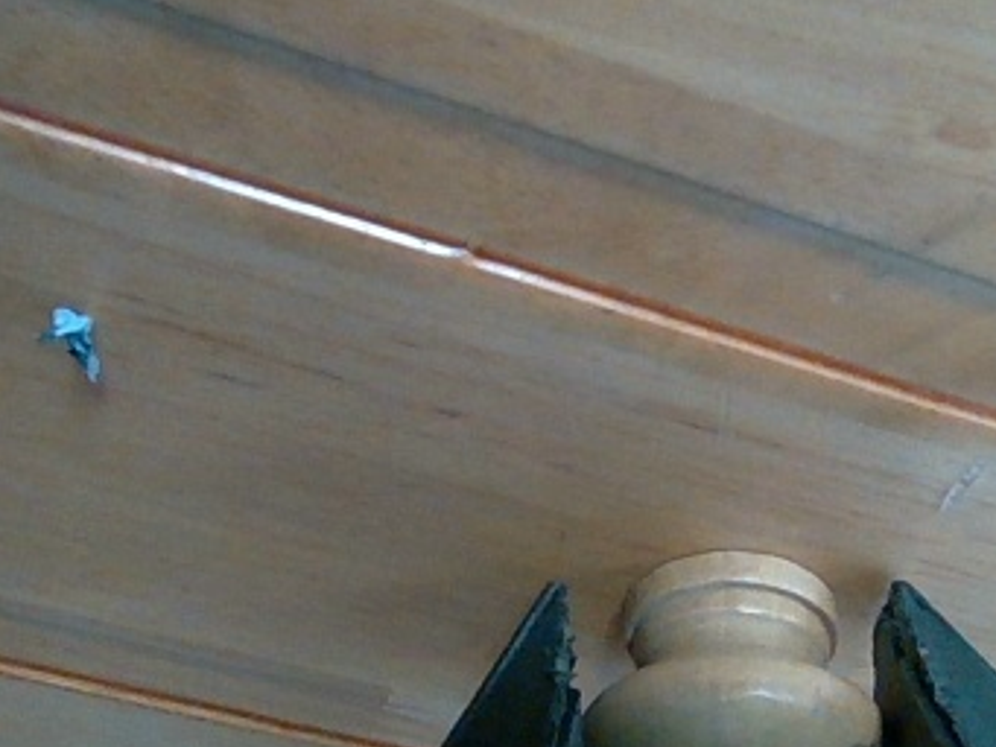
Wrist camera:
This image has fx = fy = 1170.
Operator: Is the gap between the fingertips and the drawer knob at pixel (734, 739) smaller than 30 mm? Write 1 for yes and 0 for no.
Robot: 1
